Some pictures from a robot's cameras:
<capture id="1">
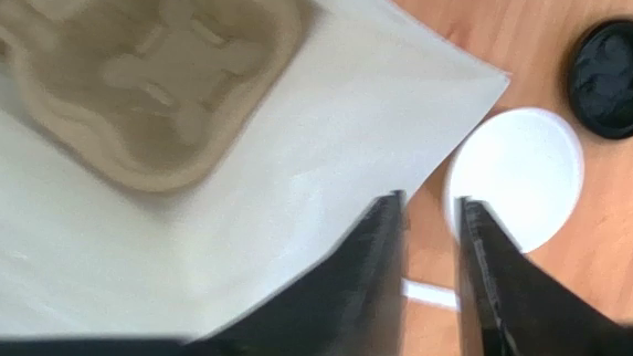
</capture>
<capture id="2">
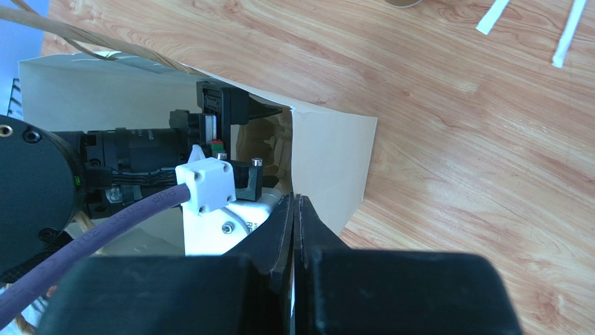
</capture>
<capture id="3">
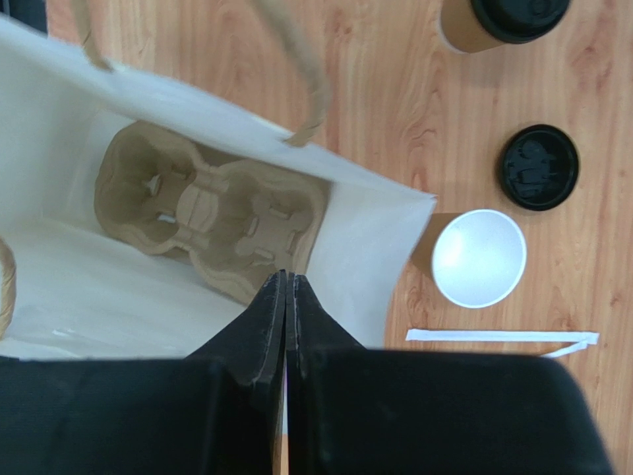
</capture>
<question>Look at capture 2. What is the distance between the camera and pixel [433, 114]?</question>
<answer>around 35.9 centimeters</answer>
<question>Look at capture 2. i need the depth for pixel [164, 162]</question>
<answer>around 19.1 centimeters</answer>
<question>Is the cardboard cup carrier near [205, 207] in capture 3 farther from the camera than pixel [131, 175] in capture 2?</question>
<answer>yes</answer>
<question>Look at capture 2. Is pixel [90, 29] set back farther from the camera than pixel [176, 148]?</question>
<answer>yes</answer>
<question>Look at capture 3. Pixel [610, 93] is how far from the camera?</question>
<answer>around 49.1 centimeters</answer>
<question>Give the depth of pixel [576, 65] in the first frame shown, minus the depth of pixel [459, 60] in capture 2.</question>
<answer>13.2 centimeters</answer>
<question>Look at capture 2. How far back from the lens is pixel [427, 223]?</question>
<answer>around 37.5 centimeters</answer>
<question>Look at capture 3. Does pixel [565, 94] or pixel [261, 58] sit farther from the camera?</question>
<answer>pixel [565, 94]</answer>
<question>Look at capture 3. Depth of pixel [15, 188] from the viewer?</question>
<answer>around 31.6 centimeters</answer>
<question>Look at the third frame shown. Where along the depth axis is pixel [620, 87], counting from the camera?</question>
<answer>around 49.2 centimeters</answer>
